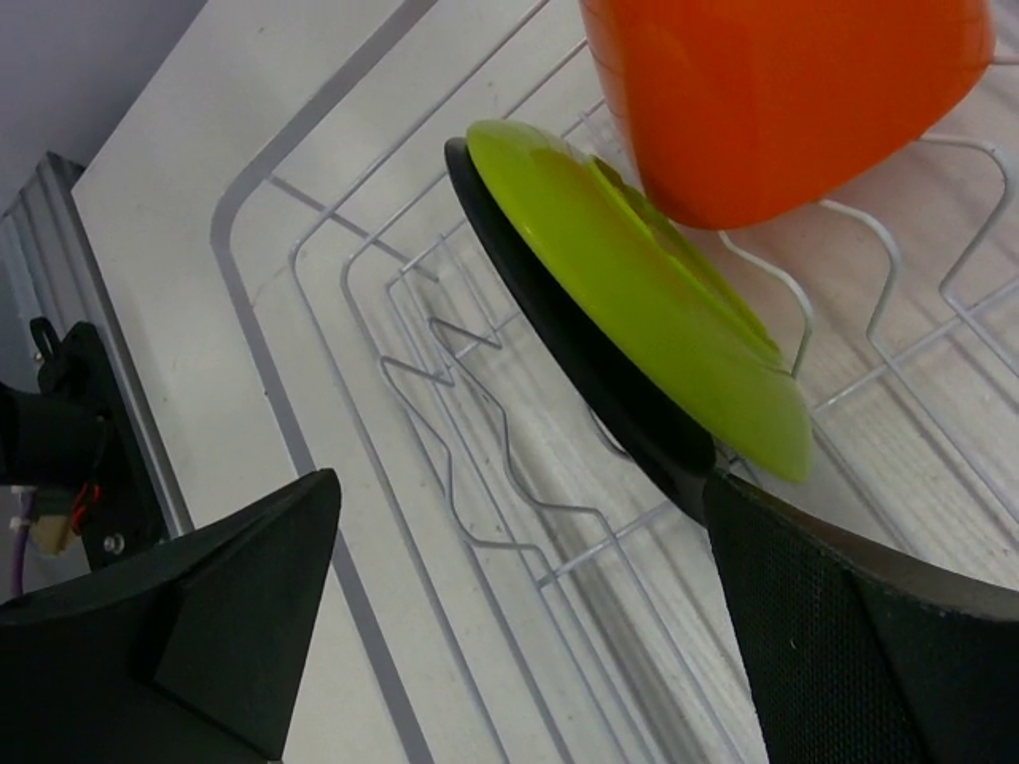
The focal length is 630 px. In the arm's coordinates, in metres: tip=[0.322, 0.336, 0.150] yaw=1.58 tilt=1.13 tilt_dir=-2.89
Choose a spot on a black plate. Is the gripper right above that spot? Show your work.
Black plate: pixel (671, 446)
Going straight down, the gripper lands at: (661, 487)
Offset right in the picture ~ 0.032 m
Offset up in the picture ~ 0.006 m
Picture right, in the arm's axes = (cos(yaw), sin(yaw)) = (cos(1.58), sin(1.58)) = (-0.009, 1.000)
Picture up, in the arm's axes = (-sin(yaw), cos(yaw)) = (-1.000, -0.009)
Move = offset right * picture right + offset up * picture up = 0.032 * (-0.009, 1.000) + 0.006 * (-1.000, -0.009) = (-0.006, 0.032) m
Goal = tip + move = (0.322, 0.336) + (-0.006, 0.032) = (0.316, 0.368) m
Distance to move = sqrt((-0.006)**2 + 0.032**2) = 0.033 m
Lined up (within 0.02 m)? 0.033 >= 0.02, so no
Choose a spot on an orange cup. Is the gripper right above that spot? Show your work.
Orange cup: pixel (752, 104)
Going straight down, the gripper lands at: (661, 487)
Offset right in the picture ~ 0.057 m
Offset up in the picture ~ 0.096 m
Picture right, in the arm's axes = (cos(yaw), sin(yaw)) = (cos(1.58), sin(1.58)) = (-0.009, 1.000)
Picture up, in the arm's axes = (-sin(yaw), cos(yaw)) = (-1.000, -0.009)
Move = offset right * picture right + offset up * picture up = 0.057 * (-0.009, 1.000) + 0.096 * (-1.000, -0.009) = (-0.097, 0.056) m
Goal = tip + move = (0.322, 0.336) + (-0.097, 0.056) = (0.225, 0.392) m
Distance to move = sqrt((-0.097)**2 + 0.056**2) = 0.112 m
Lined up (within 0.02 m)? 0.112 >= 0.02, so no
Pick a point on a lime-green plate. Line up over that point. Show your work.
Lime-green plate: pixel (642, 282)
Going straight down, the gripper lands at: (661, 487)
Offset right in the picture ~ 0.032 m, ignoring height (the point only appears left of the landing spot because of the viewpoint)
Offset up in the picture ~ 0.041 m
Picture right, in the arm's axes = (cos(yaw), sin(yaw)) = (cos(1.58), sin(1.58)) = (-0.009, 1.000)
Picture up, in the arm's axes = (-sin(yaw), cos(yaw)) = (-1.000, -0.009)
Move = offset right * picture right + offset up * picture up = 0.032 * (-0.009, 1.000) + 0.041 * (-1.000, -0.009) = (-0.041, 0.032) m
Goal = tip + move = (0.322, 0.336) + (-0.041, 0.032) = (0.281, 0.368) m
Distance to move = sqrt((-0.041)**2 + 0.032**2) = 0.052 m
Lined up before the move (within 0.02 m)? 0.052 >= 0.02, so no
